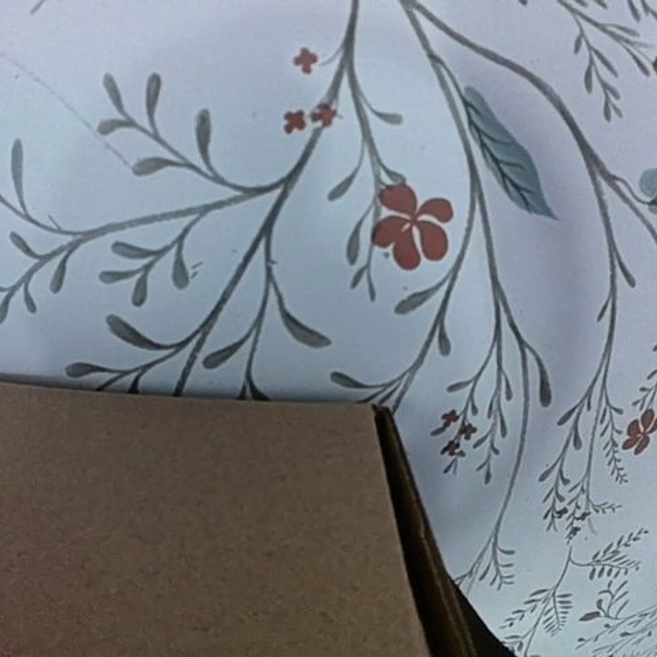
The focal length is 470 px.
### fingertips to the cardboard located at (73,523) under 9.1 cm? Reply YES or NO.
YES

